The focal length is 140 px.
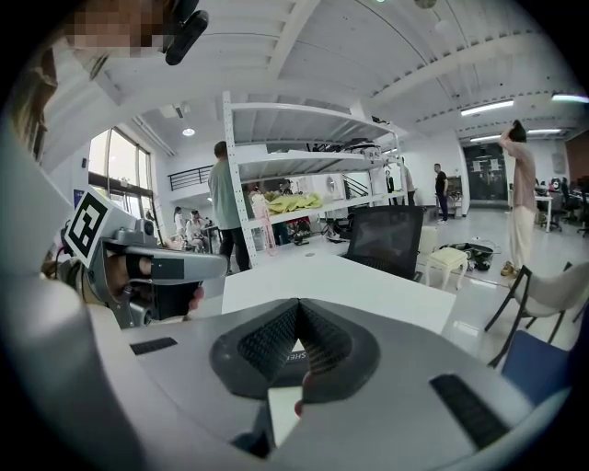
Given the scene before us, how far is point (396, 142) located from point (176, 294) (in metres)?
2.294

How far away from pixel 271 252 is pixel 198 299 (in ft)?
2.572

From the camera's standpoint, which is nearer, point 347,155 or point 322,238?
point 347,155

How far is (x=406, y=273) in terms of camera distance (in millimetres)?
594

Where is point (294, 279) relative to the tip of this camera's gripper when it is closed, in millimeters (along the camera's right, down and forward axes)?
(-6, 173, 511)

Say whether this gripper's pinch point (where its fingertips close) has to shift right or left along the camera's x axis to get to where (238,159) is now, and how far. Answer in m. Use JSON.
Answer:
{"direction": "left", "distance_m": 0.367}

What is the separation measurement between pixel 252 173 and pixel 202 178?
19.961 feet

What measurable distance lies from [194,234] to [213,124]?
193.10 inches

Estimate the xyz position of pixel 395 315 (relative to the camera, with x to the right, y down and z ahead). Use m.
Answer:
(0.263, 0.230, 0.294)

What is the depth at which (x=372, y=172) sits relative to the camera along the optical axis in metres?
1.932

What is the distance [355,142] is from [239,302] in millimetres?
1676

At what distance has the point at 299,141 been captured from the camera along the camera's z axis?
1.518 metres

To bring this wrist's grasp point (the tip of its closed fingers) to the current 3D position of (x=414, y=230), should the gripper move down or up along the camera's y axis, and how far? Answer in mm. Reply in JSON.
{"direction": "up", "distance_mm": 52}

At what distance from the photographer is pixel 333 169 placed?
63.87 inches

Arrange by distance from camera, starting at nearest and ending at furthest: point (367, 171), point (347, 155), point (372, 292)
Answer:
1. point (372, 292)
2. point (347, 155)
3. point (367, 171)

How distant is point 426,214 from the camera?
3.304 m

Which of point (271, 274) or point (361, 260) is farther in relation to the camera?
point (361, 260)

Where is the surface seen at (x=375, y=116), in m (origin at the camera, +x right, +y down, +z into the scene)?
(1.561, -2.282, 2.082)

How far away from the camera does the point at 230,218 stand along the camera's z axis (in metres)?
1.477

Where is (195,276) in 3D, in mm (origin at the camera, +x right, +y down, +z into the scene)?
(-97, 44, 110)

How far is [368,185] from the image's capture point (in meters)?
2.052

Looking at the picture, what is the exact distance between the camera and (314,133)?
1.391m

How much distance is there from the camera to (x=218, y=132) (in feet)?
15.979

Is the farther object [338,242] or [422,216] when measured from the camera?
[338,242]

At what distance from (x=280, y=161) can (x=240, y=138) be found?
2.124 feet

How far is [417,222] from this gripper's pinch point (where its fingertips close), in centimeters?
80.4

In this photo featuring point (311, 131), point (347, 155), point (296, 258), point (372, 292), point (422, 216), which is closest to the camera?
point (372, 292)
